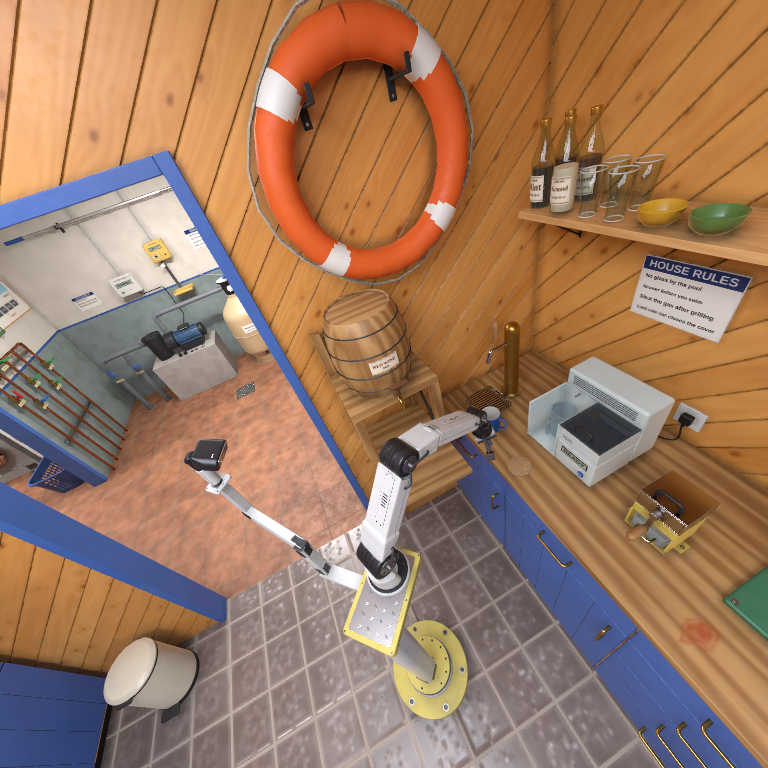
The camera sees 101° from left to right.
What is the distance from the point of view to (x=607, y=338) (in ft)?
4.18

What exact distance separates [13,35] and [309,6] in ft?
1.94

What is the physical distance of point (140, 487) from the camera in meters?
3.01

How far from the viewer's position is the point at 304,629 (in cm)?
181.3

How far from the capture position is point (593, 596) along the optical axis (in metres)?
1.04

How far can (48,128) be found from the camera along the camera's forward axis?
2.244ft

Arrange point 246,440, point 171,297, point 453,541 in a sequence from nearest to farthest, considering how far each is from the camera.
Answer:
point 453,541
point 246,440
point 171,297

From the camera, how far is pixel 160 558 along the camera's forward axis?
7.838 feet

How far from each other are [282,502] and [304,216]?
2.20 meters

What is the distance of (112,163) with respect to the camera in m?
0.75

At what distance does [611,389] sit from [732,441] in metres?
0.39

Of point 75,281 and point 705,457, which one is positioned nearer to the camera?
point 705,457

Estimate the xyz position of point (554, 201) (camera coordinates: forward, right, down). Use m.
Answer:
(0.985, 0.530, -0.568)

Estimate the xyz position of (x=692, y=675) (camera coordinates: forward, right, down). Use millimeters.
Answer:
(755, 736, 695)

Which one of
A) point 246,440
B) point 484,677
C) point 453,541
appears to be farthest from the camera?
point 246,440

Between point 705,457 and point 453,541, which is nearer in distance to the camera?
point 705,457

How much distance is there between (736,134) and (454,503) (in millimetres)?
1997

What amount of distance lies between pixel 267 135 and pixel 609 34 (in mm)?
949

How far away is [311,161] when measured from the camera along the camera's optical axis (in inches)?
35.37

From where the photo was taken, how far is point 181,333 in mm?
3662

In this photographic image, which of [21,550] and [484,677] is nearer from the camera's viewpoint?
[21,550]

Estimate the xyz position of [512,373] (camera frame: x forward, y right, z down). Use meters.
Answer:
(1.433, 0.582, -0.048)

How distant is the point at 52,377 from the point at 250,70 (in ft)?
12.82
